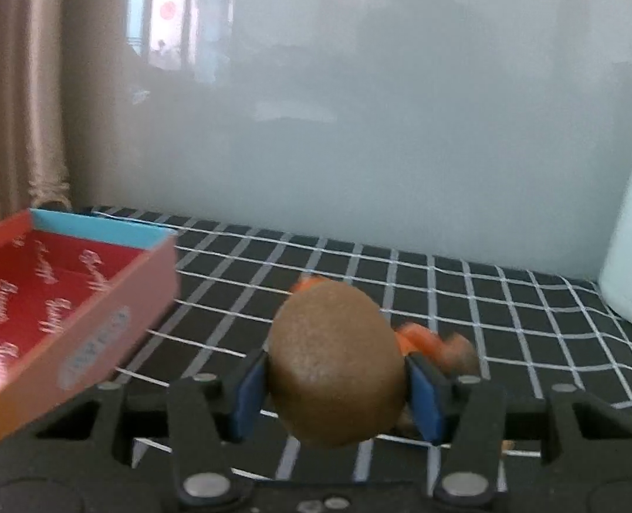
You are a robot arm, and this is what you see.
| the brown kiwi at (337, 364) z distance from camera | 4.3 inches |
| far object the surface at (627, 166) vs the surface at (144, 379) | the surface at (627, 166) |
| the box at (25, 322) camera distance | 10.9 inches |
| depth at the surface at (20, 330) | 10.5 inches |
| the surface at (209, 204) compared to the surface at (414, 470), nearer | the surface at (414, 470) |
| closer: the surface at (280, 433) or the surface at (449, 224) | the surface at (280, 433) |
